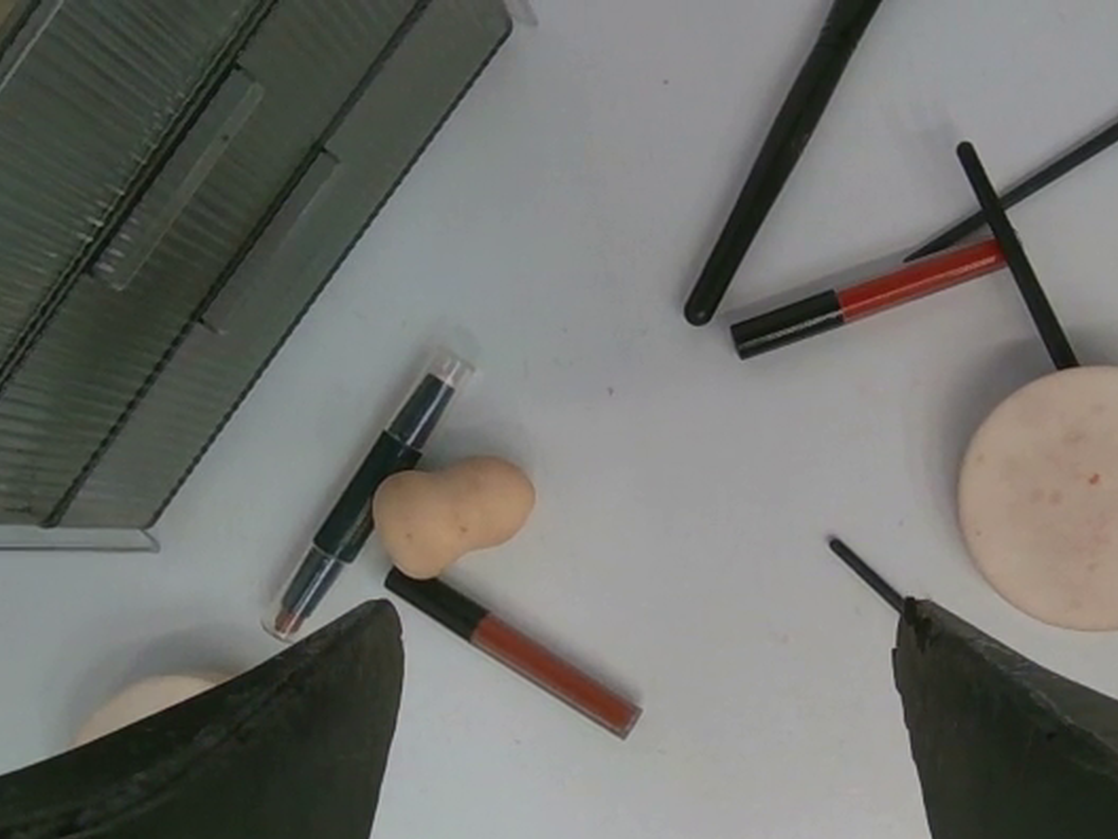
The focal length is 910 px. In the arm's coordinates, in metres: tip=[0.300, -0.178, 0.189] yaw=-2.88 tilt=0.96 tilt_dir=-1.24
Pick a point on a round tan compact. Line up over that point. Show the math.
Round tan compact: at (1097, 482)
Spot straight below the gripper: (699, 600)
Offset right in the picture ≈ 0.130 m
Offset up in the picture ≈ 0.039 m
Picture right, in the arm's axes = (cos(yaw), sin(yaw)) = (cos(-2.88), sin(-2.88)) = (-0.966, -0.259)
Picture up, in the arm's axes = (-sin(yaw), cos(yaw)) = (0.259, -0.966)
Move = offset right × picture right + offset up × picture up = 0.130 × (-0.966, -0.259) + 0.039 × (0.259, -0.966) = (-0.115, -0.071) m
Target = tip + move = (0.300, -0.178) + (-0.115, -0.071) = (0.185, -0.249) m
Length of the move = √((-0.115)² + (-0.071)²) = 0.135 m
Already lined up (within 0.02 m)? 0.135 ≥ 0.02, so no
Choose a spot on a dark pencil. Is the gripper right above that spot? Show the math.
Dark pencil: at (1036, 297)
Spot straight below the gripper: (699, 600)
Offset right in the picture ≈ 0.114 m
Offset up in the picture ≈ 0.102 m
Picture right, in the arm's axes = (cos(yaw), sin(yaw)) = (cos(-2.88), sin(-2.88)) = (-0.966, -0.259)
Picture up, in the arm's axes = (-sin(yaw), cos(yaw)) = (0.259, -0.966)
Move = offset right × picture right + offset up × picture up = 0.114 × (-0.966, -0.259) + 0.102 × (0.259, -0.966) = (-0.084, -0.128) m
Target = tip + move = (0.300, -0.178) + (-0.084, -0.128) = (0.216, -0.306) m
Length of the move = √((-0.084)² + (-0.128)²) = 0.153 m
Lined up (within 0.02 m)? 0.153 ≥ 0.02, so no
